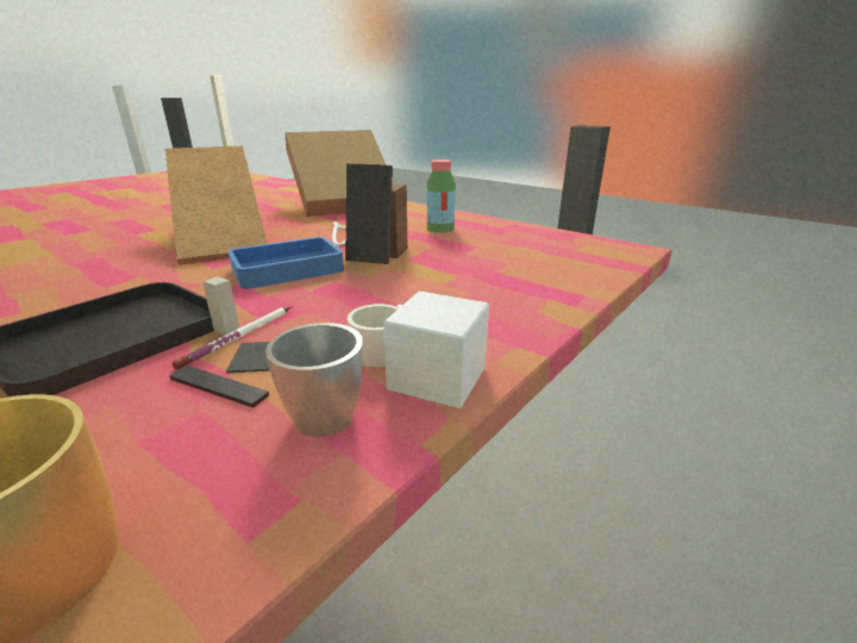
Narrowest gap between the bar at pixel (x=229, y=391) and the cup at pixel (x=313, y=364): 3.0 centimeters
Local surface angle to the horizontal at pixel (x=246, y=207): 29°
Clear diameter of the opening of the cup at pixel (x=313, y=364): 5.3 centimeters
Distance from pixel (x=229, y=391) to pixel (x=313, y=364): 7.0 centimeters
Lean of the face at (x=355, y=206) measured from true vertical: 13°
